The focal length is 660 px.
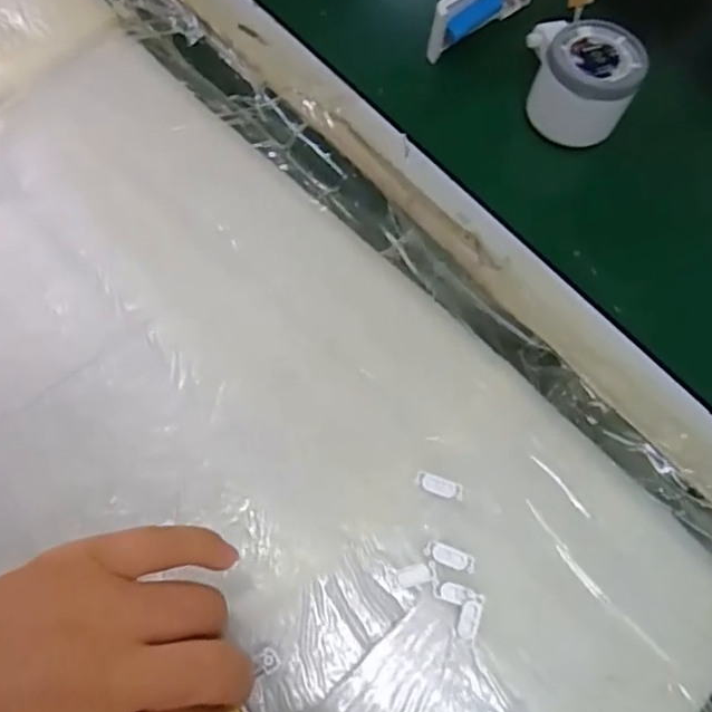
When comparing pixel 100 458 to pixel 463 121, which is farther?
pixel 463 121

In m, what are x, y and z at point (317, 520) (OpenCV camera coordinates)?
(-0.018, 0.077, 0.309)

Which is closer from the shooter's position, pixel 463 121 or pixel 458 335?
pixel 458 335

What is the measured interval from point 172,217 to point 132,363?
9.4 centimetres

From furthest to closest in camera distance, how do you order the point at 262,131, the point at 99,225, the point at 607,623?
the point at 262,131
the point at 99,225
the point at 607,623

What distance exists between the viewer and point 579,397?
1.146 ft

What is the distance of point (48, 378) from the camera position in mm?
327

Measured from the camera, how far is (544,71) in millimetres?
420

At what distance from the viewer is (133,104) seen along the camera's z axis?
0.405m

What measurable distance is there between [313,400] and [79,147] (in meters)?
0.215

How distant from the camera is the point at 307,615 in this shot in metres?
0.287

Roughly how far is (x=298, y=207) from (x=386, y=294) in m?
0.077

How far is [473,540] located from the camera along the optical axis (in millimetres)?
305

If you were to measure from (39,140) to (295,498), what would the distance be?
266mm

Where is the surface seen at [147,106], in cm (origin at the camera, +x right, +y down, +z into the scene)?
(-13.1, -15.6, 40.7)

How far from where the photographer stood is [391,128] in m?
0.416

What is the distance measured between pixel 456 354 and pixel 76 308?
20.4 centimetres

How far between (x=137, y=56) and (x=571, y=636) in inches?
16.37

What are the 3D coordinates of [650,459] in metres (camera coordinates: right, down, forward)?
(0.146, 0.051, 0.335)

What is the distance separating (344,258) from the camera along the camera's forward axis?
0.372 m

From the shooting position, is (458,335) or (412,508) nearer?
(412,508)

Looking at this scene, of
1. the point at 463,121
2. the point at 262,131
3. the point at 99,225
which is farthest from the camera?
the point at 463,121

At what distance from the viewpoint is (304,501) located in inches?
12.35
